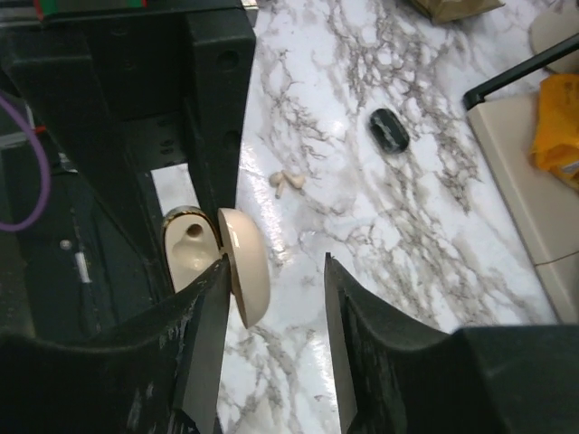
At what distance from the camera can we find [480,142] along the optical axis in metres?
0.496

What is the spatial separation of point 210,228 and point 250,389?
302 mm

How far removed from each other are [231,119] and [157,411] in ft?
0.333

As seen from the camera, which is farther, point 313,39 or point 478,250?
point 313,39

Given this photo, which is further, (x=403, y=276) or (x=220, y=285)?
(x=403, y=276)

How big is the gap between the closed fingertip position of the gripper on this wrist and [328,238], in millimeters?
299

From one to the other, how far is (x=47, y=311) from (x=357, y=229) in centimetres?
36.7

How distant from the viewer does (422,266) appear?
1.474 ft

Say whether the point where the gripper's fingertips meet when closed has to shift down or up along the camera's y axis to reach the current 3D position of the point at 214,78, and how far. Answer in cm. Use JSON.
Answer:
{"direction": "up", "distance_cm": 6.7}

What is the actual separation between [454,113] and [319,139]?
0.208 meters

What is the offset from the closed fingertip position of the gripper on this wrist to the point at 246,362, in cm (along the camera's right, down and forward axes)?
(-4.5, 14.1, 24.8)

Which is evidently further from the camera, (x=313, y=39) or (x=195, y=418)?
(x=313, y=39)

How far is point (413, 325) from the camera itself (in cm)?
7.8

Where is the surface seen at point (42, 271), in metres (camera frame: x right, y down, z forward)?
(-0.279, 0.059, 0.392)

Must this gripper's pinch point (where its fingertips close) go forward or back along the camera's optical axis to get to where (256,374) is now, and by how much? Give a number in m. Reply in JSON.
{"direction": "forward", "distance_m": 0.246}

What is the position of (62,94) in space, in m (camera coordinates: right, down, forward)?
(-0.067, -0.037, 0.103)

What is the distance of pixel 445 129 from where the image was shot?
0.504 metres

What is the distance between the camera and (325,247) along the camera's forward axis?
0.440m

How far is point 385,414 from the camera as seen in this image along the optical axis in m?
0.064

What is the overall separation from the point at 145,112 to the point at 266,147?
1.056ft

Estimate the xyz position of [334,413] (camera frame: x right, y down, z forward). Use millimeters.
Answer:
(47, 218, 394)

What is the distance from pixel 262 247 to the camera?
0.146 meters

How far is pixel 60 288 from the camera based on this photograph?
1.279ft

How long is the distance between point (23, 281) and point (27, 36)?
0.387m

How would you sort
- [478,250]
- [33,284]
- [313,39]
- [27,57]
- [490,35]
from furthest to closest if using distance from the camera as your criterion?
[490,35] → [313,39] → [478,250] → [33,284] → [27,57]

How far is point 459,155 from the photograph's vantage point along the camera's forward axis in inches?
19.53

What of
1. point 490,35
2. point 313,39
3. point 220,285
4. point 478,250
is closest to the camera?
point 220,285
